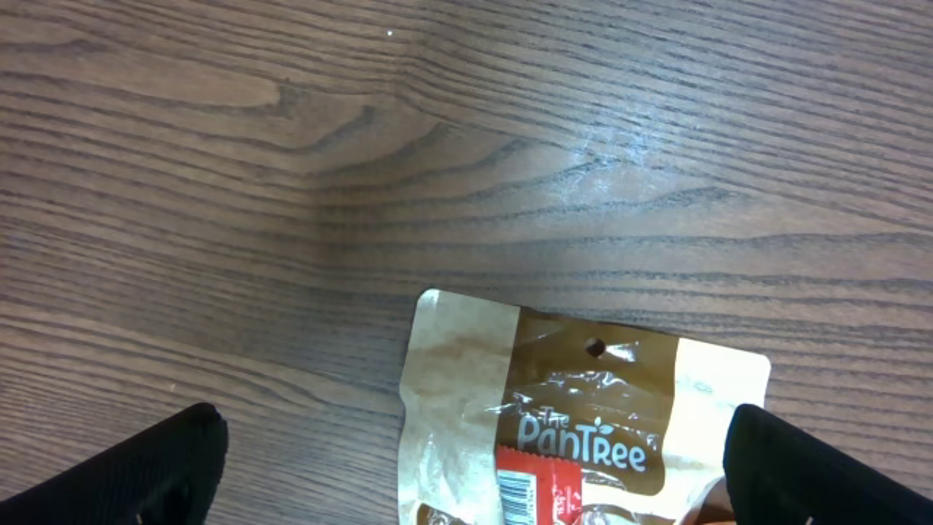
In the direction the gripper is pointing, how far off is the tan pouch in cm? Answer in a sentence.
The remaining forward travel before the fingers are even with the tan pouch is 8.0 cm.
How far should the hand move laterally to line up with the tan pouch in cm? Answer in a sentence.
The TCP must translate sideways to align with the tan pouch, by 5.9 cm to the right.
